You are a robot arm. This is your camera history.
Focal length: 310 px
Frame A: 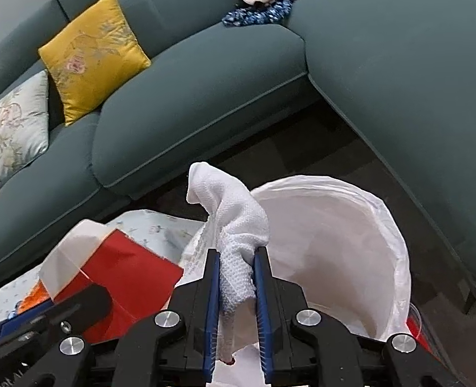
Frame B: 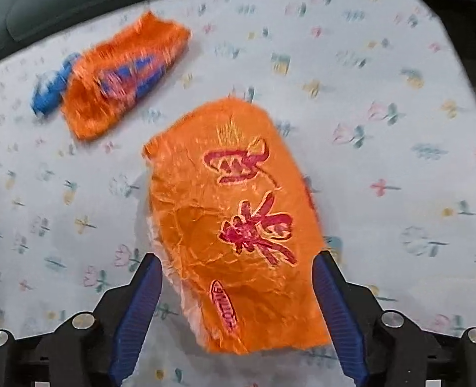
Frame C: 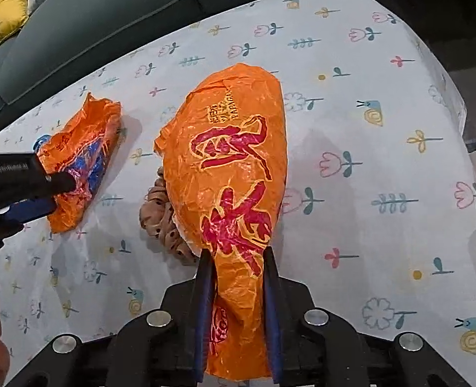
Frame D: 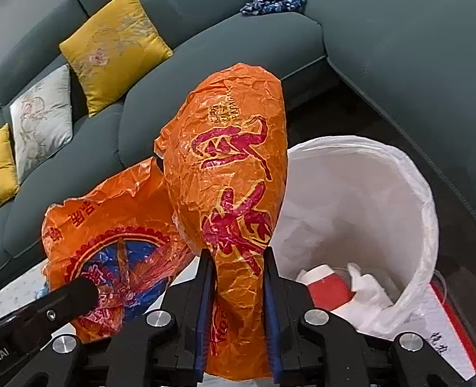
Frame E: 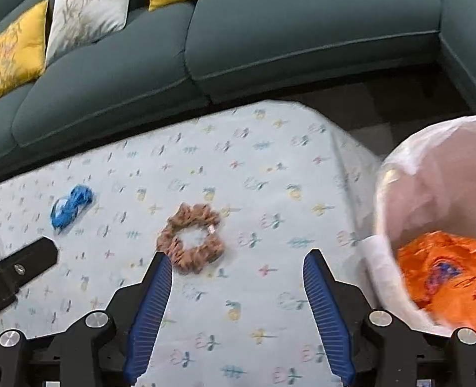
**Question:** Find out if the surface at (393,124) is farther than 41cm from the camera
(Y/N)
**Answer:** Y

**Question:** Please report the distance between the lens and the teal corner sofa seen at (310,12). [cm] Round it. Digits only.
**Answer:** 64

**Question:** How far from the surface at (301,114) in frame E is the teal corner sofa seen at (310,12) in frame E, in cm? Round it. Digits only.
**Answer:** 43

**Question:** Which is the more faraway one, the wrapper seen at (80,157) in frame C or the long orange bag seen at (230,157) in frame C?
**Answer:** wrapper

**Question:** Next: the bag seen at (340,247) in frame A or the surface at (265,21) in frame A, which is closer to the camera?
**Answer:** bag seen at (340,247) in frame A

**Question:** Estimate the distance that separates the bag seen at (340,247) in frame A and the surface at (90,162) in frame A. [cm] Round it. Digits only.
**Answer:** 76

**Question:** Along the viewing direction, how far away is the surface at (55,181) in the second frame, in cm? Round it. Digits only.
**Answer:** 23

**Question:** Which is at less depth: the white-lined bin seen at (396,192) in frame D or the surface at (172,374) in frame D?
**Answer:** surface at (172,374) in frame D

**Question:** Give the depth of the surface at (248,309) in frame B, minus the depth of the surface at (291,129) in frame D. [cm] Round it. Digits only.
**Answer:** -101

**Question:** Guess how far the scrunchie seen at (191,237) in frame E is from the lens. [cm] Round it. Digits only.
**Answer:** 33

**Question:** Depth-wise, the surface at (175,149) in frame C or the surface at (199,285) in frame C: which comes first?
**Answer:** surface at (199,285) in frame C

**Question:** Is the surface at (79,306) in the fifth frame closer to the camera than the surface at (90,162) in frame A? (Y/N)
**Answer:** Y

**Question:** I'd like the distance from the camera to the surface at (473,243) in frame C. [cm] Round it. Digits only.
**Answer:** 12

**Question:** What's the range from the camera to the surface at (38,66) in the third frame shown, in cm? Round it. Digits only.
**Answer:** 67

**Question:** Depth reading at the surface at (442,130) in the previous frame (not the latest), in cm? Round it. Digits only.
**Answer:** 42

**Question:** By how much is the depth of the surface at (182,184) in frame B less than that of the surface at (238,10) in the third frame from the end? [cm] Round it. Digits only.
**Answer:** 11

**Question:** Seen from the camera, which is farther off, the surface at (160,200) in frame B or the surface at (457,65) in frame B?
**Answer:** surface at (457,65) in frame B

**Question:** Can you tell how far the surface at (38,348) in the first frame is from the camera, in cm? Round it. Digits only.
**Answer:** 8

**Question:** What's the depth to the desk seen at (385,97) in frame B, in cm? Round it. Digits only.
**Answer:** 18

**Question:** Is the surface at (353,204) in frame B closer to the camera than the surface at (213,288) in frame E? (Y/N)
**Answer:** Y

